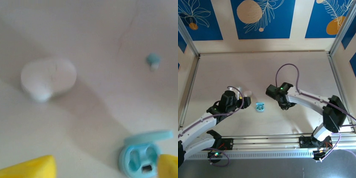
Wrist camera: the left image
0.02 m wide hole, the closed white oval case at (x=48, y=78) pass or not No
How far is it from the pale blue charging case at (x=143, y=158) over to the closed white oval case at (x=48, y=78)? 0.141 m
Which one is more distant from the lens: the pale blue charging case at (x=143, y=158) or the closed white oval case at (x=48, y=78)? The pale blue charging case
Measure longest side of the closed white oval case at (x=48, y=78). 0.059 m
